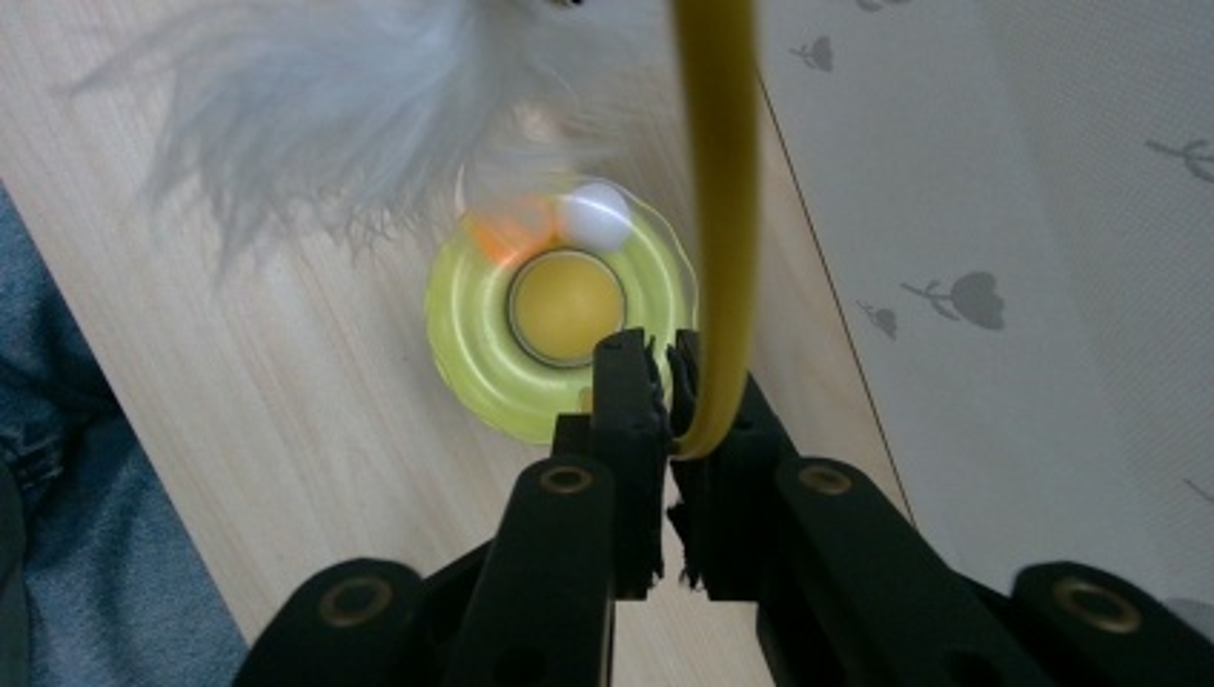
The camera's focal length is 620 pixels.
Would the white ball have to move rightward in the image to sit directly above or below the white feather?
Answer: no
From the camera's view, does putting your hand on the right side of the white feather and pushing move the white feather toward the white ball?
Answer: no
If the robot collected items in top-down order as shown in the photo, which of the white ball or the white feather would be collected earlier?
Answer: the white feather
